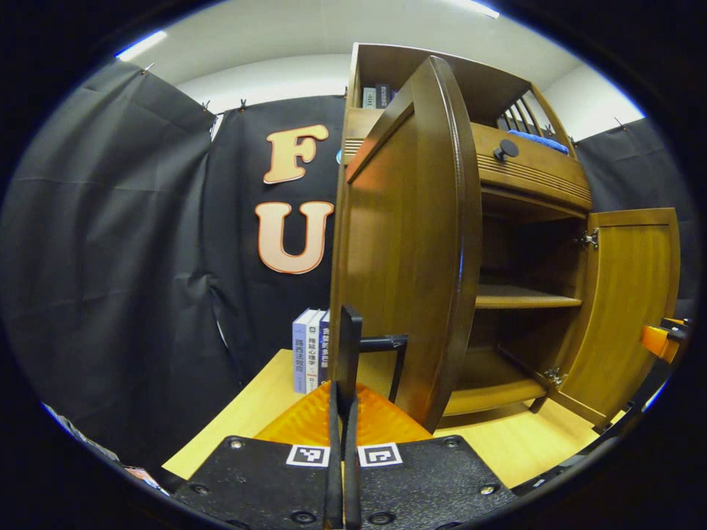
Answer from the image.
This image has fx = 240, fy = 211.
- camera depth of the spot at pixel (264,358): 39.5 centimeters.
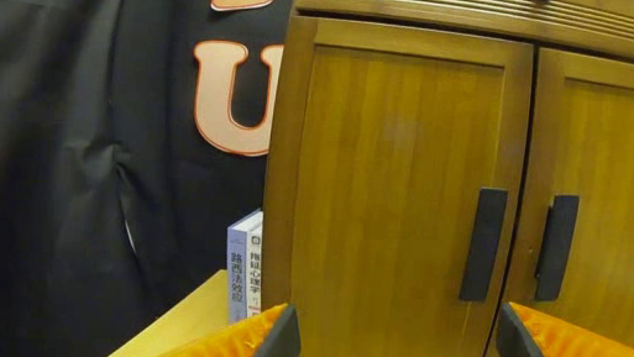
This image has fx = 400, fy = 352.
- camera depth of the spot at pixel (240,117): 106.3 centimeters.
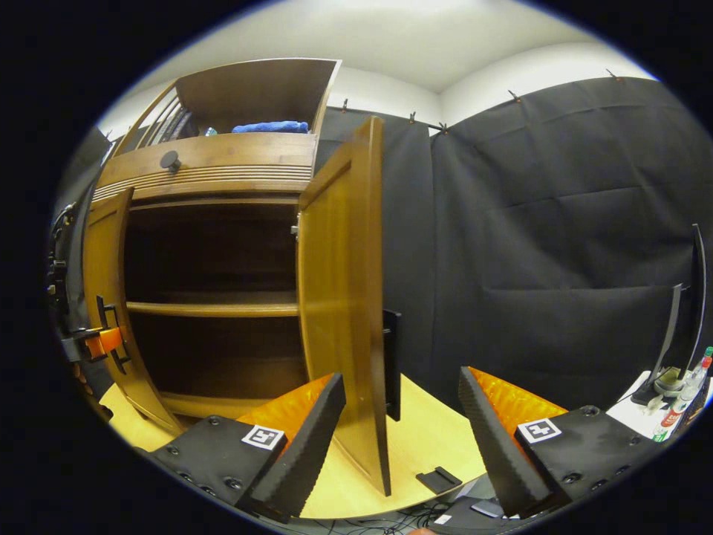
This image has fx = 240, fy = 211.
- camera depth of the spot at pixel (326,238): 26.2 centimeters.
